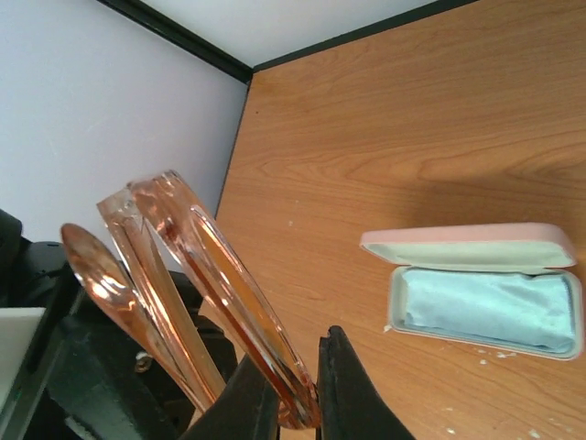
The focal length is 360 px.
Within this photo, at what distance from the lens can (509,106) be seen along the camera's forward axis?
34.9cm

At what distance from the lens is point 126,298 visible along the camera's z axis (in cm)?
9.7

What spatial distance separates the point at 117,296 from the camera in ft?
0.32

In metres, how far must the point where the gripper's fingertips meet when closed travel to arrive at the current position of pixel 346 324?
0.36

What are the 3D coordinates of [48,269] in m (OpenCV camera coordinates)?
(-0.120, 0.025, 0.174)

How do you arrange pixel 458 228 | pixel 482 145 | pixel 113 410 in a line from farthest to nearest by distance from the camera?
pixel 482 145, pixel 458 228, pixel 113 410

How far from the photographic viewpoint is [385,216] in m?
0.43

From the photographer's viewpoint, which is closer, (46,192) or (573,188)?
(573,188)

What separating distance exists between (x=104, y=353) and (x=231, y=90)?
2.508ft

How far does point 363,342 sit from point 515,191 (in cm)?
22.5

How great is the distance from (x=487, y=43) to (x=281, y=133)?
13.05 inches

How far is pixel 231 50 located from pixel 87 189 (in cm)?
39.0

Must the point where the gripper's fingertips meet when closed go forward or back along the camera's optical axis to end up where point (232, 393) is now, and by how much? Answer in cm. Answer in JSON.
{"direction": "back", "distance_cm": 3.5}

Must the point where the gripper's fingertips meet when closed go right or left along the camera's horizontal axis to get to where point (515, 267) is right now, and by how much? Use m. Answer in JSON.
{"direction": "right", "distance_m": 0.186}

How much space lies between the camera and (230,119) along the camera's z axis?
2.616ft

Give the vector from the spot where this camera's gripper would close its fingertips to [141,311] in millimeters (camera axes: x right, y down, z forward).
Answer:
(-41, -8, -2)

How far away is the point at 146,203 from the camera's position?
0.285ft

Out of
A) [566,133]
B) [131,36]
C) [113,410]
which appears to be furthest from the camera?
[131,36]

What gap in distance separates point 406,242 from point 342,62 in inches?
13.68

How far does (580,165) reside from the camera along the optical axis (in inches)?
11.68

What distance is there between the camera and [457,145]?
14.96 inches

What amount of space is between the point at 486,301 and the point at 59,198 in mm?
650

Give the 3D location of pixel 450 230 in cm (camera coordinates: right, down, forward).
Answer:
(12.5, 1.0, 28.3)

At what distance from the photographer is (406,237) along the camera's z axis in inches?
12.12

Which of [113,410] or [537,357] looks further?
[537,357]

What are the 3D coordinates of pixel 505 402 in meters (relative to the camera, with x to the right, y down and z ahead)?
(0.180, 0.155, 0.298)

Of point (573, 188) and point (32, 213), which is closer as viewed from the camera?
point (573, 188)
